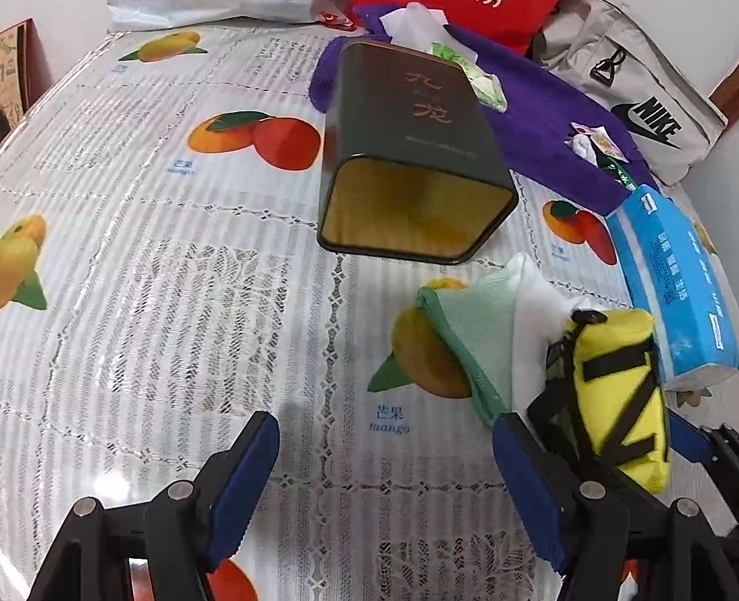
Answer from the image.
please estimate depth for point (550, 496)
6.6 cm
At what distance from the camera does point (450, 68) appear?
18.1 cm
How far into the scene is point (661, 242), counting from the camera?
20.1 cm
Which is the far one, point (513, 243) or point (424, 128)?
point (513, 243)
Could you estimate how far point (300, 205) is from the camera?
18.2 cm
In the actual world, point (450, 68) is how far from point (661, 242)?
19.5 cm
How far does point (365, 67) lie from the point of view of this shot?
15.6 cm
